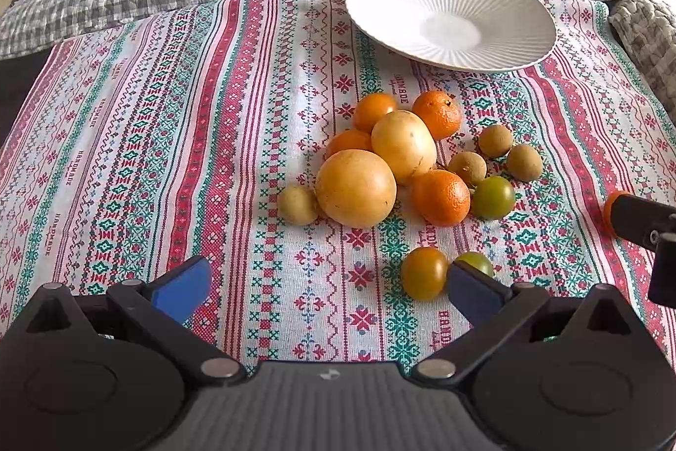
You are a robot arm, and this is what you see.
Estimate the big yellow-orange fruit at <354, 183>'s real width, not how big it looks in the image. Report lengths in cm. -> 4.9 centimetres.
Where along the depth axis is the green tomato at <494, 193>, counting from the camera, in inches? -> 8.6 inches.
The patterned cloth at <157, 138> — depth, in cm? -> 29.5 centimetres.
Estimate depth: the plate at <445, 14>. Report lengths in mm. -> 355 millimetres.
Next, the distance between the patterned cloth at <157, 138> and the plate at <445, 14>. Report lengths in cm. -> 31.5 centimetres.
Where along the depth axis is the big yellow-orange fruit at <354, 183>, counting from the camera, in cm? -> 21.3 centimetres.
